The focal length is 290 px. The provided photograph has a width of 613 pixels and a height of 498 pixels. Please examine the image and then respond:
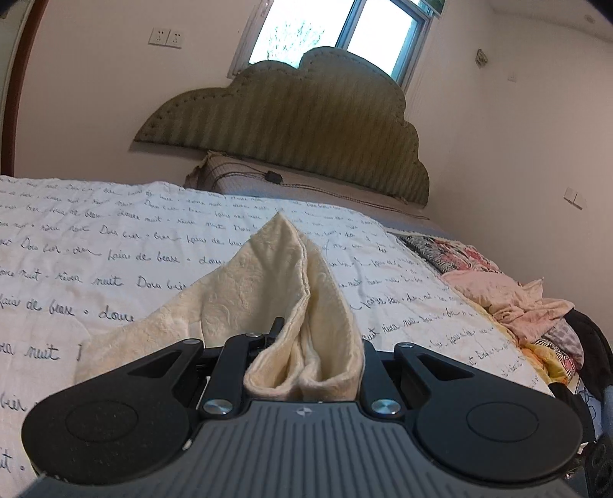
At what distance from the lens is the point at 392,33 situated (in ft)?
4.63

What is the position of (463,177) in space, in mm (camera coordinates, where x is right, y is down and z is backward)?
(1265, -634, -1947)

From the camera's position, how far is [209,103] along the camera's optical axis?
1180 millimetres

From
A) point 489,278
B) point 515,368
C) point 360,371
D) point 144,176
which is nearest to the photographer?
point 360,371

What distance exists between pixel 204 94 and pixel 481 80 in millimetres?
2210

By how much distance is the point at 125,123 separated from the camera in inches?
41.97

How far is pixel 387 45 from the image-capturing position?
1455 mm

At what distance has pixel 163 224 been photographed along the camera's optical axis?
0.50 metres

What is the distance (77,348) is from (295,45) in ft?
5.35

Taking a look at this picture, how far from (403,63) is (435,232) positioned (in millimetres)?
1182

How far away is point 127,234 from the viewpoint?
42.9 centimetres

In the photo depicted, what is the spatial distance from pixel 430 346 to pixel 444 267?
61.8cm

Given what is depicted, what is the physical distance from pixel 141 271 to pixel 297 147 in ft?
4.33

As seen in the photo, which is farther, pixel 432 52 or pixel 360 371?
pixel 432 52

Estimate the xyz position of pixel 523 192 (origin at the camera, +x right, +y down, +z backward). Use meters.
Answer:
(1.551, -0.461, -1.541)

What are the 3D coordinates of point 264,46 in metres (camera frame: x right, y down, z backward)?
(-0.205, -1.106, -1.187)

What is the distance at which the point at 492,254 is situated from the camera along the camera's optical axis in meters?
1.72

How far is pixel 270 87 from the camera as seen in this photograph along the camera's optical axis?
1.26 meters

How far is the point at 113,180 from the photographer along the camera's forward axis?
1.18m

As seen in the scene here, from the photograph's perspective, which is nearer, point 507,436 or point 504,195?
point 507,436

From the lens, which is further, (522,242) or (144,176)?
(522,242)

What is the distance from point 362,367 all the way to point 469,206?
2.25 m

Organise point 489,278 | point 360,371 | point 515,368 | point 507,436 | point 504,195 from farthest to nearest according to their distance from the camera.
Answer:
point 504,195 → point 489,278 → point 515,368 → point 360,371 → point 507,436
